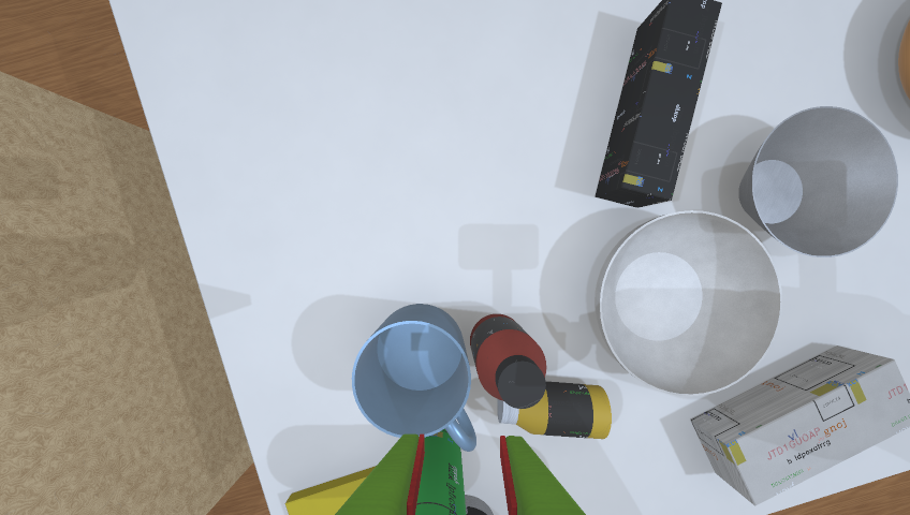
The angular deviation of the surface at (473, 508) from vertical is 1°.
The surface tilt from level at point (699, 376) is 63°.
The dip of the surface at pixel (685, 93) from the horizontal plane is 0°.
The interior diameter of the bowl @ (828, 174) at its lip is 117 mm.
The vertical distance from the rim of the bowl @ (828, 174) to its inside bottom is 46 mm.
